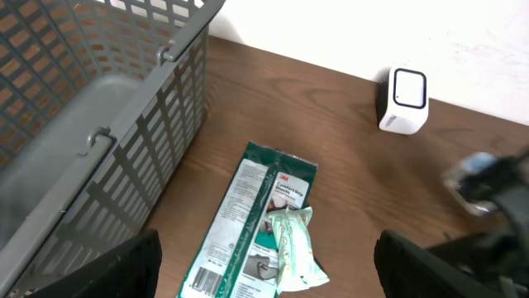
TCP advance needed to reach the package @ (234,270): 210 millimeters
gripper-frame in-plane gripper move to the package @ (234,270): 48 millimeters left, then 268 millimeters down
